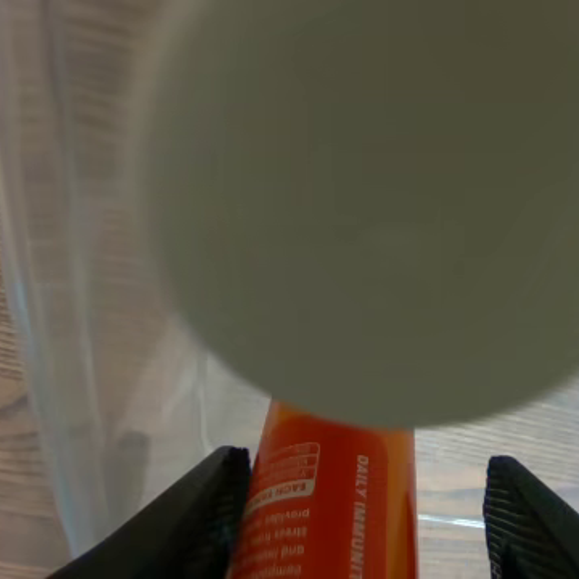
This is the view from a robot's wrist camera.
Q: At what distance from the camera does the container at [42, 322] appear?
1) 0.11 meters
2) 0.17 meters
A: 2) 0.17 meters
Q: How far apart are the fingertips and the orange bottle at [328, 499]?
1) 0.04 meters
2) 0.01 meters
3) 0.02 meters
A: 3) 0.02 meters
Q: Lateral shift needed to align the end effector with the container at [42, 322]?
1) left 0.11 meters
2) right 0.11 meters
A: 1) left 0.11 meters
